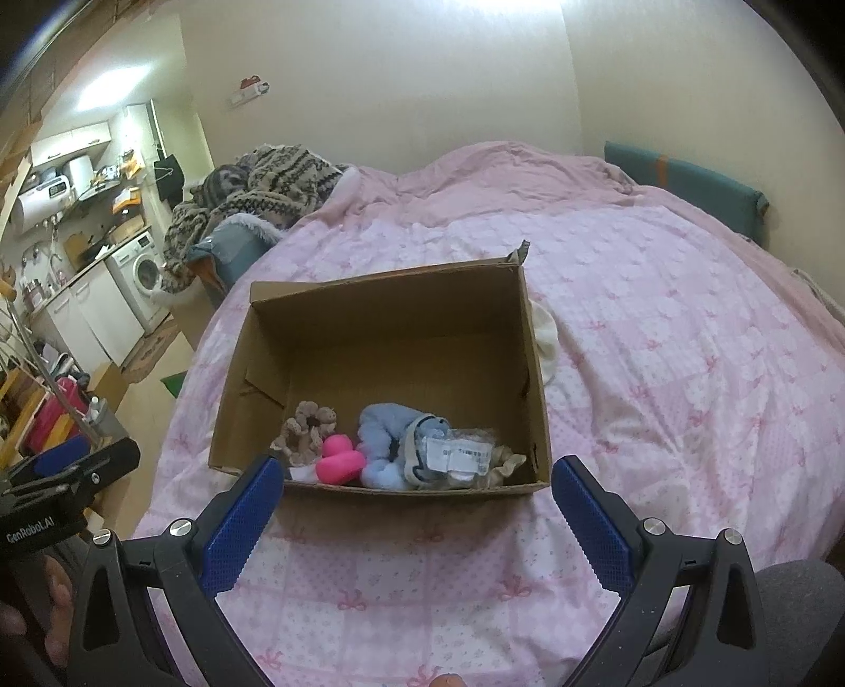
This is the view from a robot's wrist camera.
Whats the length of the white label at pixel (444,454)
The object referred to as the white label at pixel (444,454) is roughly 53 mm long.

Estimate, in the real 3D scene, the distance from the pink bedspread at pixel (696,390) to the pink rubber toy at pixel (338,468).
In the real scene, the pink bedspread at pixel (696,390) and the pink rubber toy at pixel (338,468) are separated by 401 mm, point to point.

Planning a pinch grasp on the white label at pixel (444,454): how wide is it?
The white label at pixel (444,454) is roughly 27 mm across.

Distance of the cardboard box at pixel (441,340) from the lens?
Looking through the camera, the cardboard box at pixel (441,340) is about 364 mm away.

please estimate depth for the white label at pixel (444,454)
The depth of the white label at pixel (444,454) is 257 mm.

